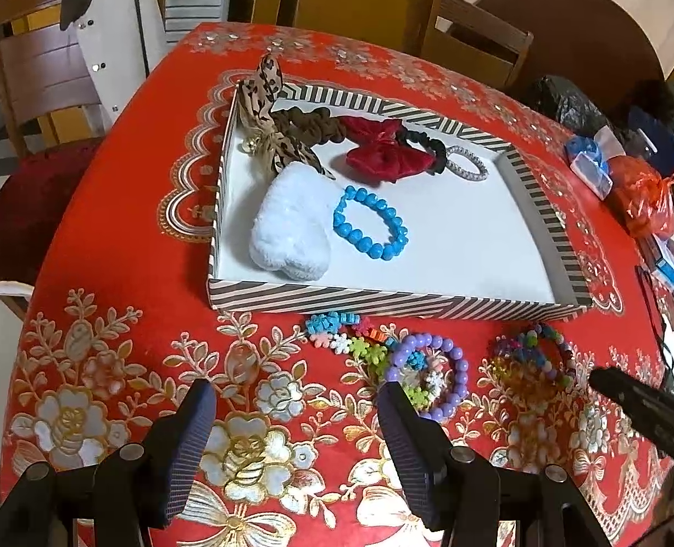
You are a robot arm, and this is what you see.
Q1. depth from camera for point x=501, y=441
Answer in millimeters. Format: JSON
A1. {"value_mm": 199}

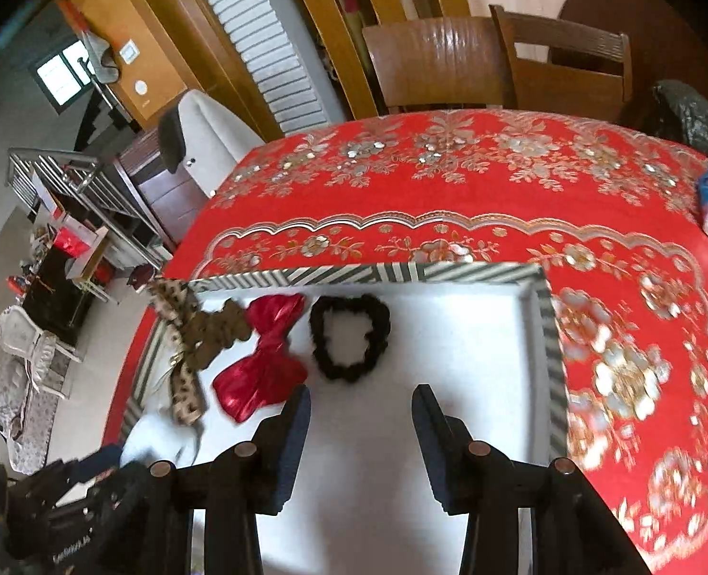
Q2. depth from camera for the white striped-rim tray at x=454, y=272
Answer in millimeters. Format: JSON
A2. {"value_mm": 177}

